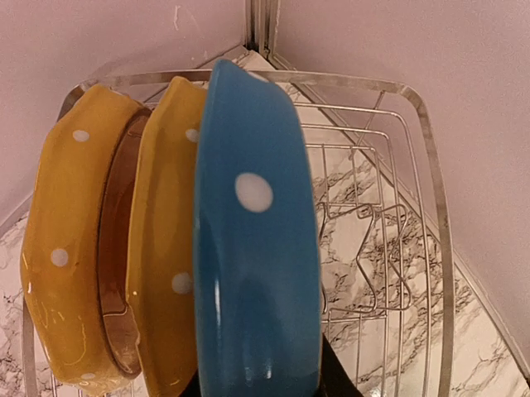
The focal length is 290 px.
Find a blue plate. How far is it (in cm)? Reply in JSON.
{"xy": [257, 273], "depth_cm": 5.9}
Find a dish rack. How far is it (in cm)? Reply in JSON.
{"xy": [383, 298], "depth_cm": 26.3}
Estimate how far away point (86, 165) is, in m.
0.092
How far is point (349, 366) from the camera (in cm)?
24.2
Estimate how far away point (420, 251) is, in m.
0.277
